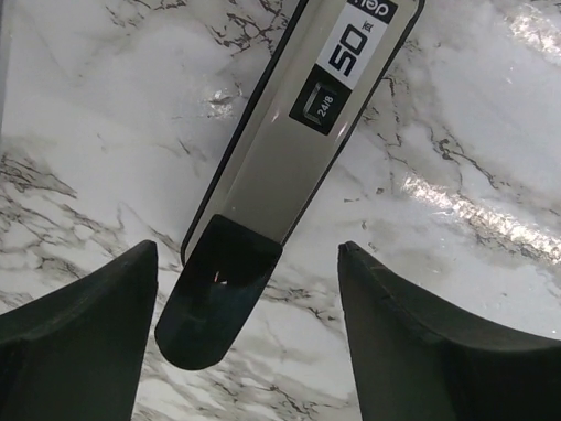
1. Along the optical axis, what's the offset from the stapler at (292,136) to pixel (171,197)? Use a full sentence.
The depth of pixel (171,197) minus the depth of the stapler at (292,136) comes out to 7.1 cm.
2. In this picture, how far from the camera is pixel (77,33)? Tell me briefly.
By my estimate, pixel (77,33) is 16.6 cm from the camera.
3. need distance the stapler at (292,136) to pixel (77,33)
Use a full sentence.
The Euclidean distance from the stapler at (292,136) to pixel (77,33) measures 10.5 cm.
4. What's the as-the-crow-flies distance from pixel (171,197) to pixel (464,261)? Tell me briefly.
The straight-line distance between pixel (171,197) and pixel (464,261) is 13.4 cm.
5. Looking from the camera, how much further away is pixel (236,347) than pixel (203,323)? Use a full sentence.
With pixel (203,323) set to zero depth, pixel (236,347) sits at 9.1 cm.
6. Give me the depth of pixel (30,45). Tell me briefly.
The camera's distance to pixel (30,45) comes out to 17.1 cm.
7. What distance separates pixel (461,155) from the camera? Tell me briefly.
Pixel (461,155) is at a depth of 16.8 cm.
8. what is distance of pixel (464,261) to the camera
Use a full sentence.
Seen from the camera, pixel (464,261) lies at a depth of 19.1 cm.
